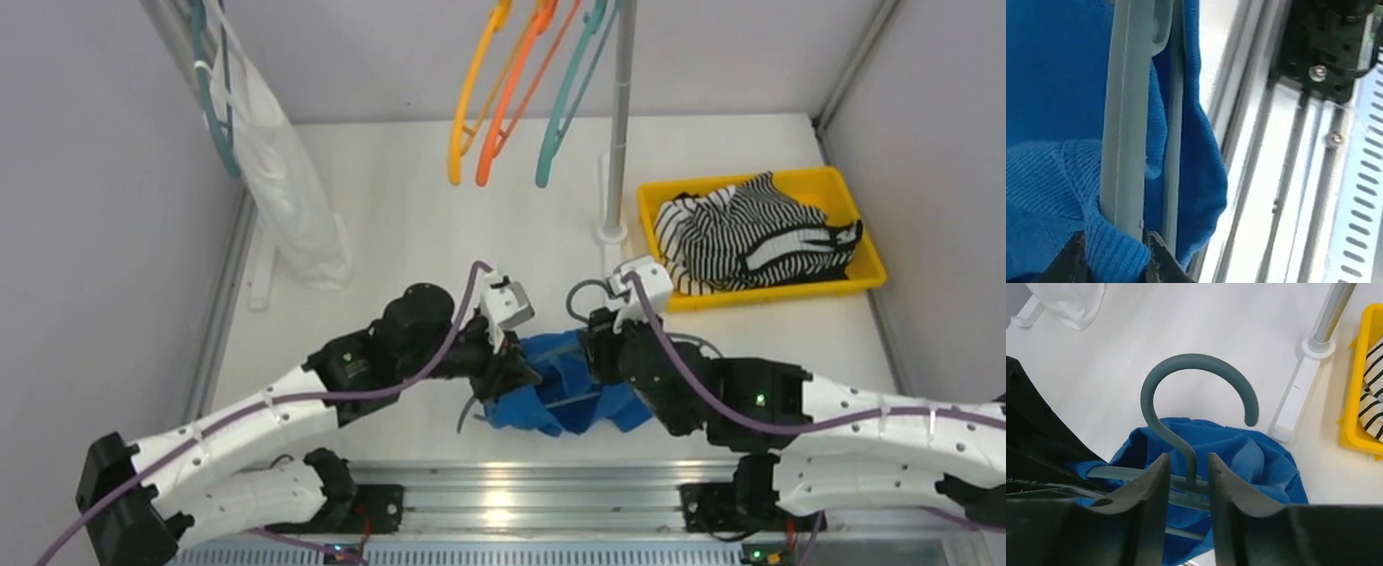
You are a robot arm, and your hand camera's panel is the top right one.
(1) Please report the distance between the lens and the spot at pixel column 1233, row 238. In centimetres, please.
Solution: From the viewpoint of this photo, the spot at pixel column 1233, row 238 is 36.4 cm away.
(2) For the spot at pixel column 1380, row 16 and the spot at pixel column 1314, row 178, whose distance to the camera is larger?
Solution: Of the pair the spot at pixel column 1380, row 16 and the spot at pixel column 1314, row 178, the one farther out is the spot at pixel column 1380, row 16.
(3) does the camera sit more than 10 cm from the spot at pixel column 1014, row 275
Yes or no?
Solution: Yes
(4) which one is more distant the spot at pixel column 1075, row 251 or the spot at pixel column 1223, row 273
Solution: Between the spot at pixel column 1223, row 273 and the spot at pixel column 1075, row 251, the one that lies farther from the camera is the spot at pixel column 1223, row 273.
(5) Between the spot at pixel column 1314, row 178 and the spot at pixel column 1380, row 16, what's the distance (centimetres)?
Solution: Between the spot at pixel column 1314, row 178 and the spot at pixel column 1380, row 16, the distance is 16.7 cm.
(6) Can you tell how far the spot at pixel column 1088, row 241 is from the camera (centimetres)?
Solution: The camera is separated from the spot at pixel column 1088, row 241 by 11.3 cm.
